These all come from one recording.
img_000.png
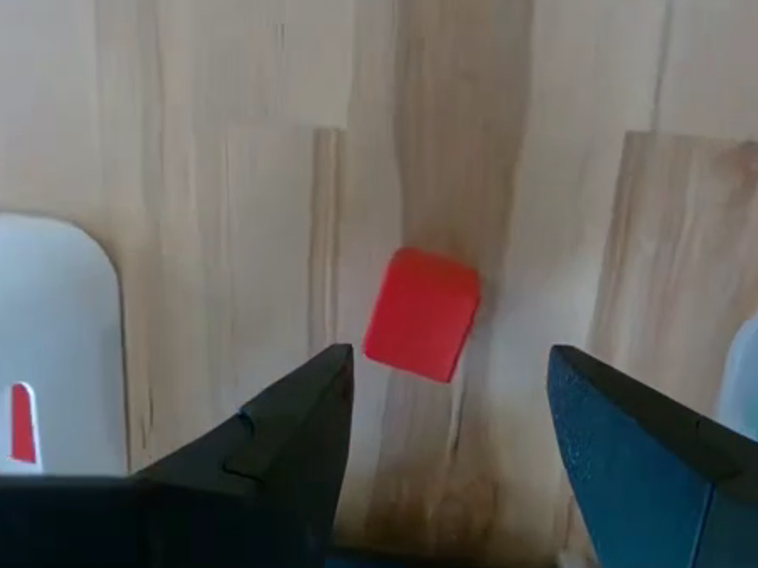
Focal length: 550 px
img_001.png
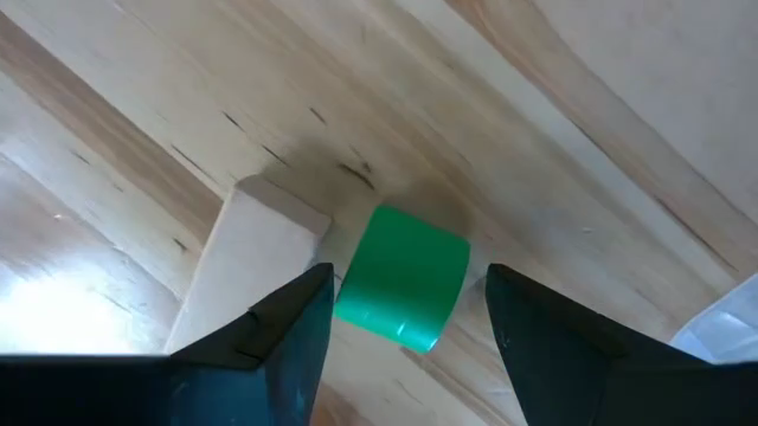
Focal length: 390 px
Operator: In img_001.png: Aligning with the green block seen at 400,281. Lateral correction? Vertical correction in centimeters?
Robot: left by 0.5 and up by 0.5
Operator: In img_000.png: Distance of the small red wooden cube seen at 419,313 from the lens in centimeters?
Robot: 16.6
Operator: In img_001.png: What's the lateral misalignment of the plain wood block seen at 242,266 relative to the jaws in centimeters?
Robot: left by 5.3
